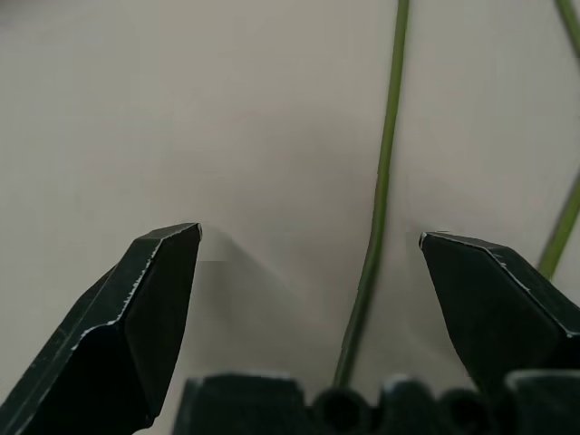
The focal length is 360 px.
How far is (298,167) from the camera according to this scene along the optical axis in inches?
4.75

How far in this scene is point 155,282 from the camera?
0.067 m

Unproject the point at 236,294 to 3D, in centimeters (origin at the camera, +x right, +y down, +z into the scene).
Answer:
(-1.5, 2.4, 10.9)

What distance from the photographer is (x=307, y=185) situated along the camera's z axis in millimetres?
118

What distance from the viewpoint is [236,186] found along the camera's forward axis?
119 mm

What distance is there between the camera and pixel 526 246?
0.367ft

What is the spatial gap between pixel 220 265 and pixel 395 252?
55mm

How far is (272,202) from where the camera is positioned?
11.7 cm

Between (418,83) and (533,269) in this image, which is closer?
(533,269)

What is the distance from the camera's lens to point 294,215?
0.381 ft

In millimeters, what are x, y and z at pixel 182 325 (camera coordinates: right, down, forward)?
(-23, 25, 81)

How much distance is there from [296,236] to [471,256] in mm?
53

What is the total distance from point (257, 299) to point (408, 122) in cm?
8.1

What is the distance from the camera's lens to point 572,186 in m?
0.119

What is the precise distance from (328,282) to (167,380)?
5.5cm

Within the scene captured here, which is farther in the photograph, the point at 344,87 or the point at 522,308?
the point at 344,87

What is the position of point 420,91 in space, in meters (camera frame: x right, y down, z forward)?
(0.050, -0.046, 0.133)

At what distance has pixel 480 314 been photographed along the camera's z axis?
0.239 feet

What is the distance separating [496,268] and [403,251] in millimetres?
44

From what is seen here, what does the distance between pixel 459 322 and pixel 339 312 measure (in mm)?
35

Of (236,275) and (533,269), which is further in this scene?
(236,275)
